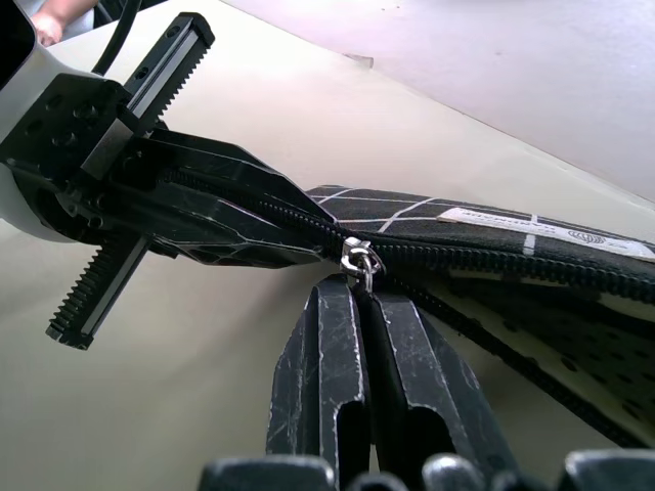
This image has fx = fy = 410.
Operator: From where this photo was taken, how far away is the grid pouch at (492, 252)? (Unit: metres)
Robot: Somewhere near 0.09 m.
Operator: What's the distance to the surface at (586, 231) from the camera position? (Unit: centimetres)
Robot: Somewhere near 11 cm.
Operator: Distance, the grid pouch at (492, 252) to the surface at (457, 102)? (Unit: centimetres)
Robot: approx 21 cm
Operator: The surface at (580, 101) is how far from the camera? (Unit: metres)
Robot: 0.25 m from the camera.
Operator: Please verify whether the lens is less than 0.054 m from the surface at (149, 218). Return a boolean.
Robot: False
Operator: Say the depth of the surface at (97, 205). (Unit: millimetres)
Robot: I'd estimate 120 mm.
